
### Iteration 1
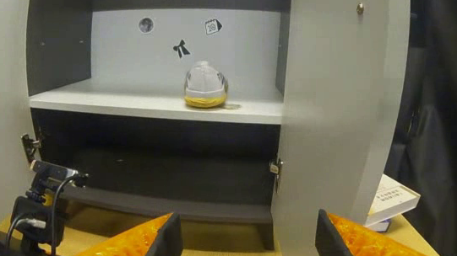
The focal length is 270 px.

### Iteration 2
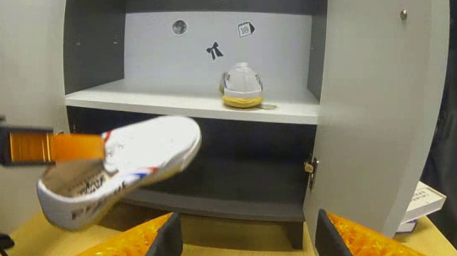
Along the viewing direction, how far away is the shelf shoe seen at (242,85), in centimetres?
41.3

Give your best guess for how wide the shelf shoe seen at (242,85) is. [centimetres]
6.7

